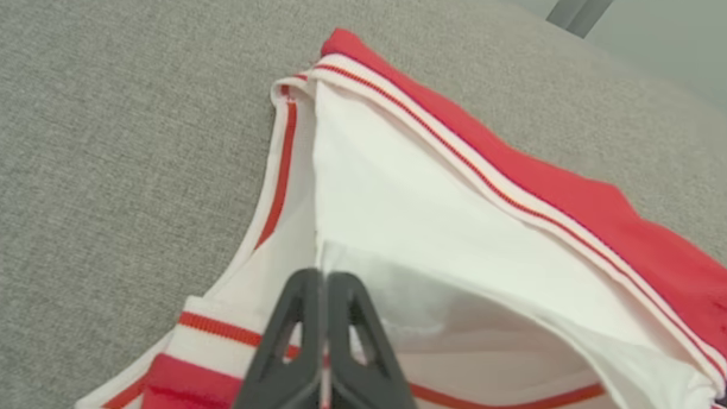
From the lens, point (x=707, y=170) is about 33.4 cm away.
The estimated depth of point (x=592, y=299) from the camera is 17.1 cm.
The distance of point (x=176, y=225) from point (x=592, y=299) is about 12.2 cm.
